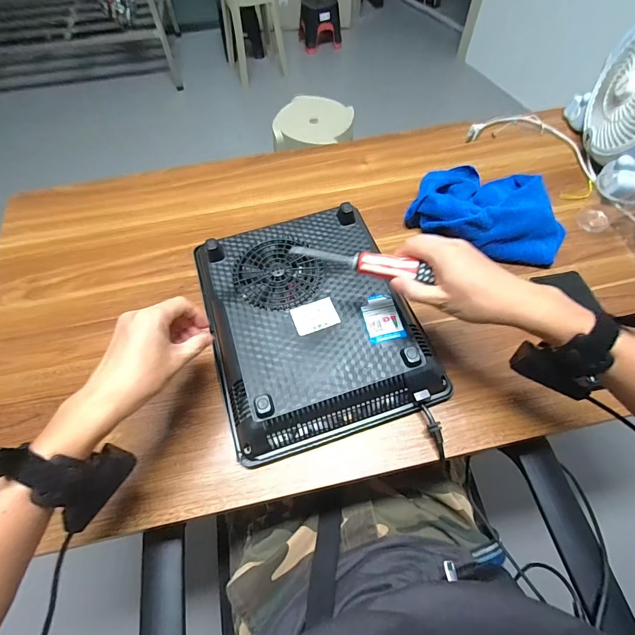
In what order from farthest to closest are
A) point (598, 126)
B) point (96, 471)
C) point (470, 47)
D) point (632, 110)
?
point (470, 47)
point (598, 126)
point (632, 110)
point (96, 471)

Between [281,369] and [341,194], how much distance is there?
365 millimetres

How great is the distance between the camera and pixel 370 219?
0.614 m

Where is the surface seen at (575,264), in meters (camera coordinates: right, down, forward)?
(0.395, -0.081, 0.560)

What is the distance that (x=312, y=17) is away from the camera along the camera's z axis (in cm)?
230.4

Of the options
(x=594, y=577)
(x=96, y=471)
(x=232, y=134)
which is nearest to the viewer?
(x=96, y=471)

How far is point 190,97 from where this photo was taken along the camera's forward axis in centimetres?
215.4

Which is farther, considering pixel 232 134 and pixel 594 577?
pixel 232 134

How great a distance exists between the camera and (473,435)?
0.440 metres

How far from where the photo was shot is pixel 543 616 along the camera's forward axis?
1.249ft

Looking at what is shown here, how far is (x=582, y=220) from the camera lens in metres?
0.607

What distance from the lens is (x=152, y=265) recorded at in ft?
1.945

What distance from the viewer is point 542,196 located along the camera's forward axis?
562mm

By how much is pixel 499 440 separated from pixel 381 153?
1.785 feet

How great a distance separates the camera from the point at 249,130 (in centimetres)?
201.0

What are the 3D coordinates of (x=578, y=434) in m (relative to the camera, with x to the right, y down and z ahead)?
(0.358, 0.160, 0.503)

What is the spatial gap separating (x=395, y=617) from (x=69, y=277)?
634 mm

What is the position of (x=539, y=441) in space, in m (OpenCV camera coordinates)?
(0.309, 0.173, 0.509)

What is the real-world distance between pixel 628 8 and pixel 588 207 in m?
1.237

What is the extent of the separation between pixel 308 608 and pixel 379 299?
377 mm

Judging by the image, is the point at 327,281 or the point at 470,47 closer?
the point at 327,281

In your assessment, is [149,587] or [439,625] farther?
[149,587]

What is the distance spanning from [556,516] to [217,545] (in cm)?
53.0
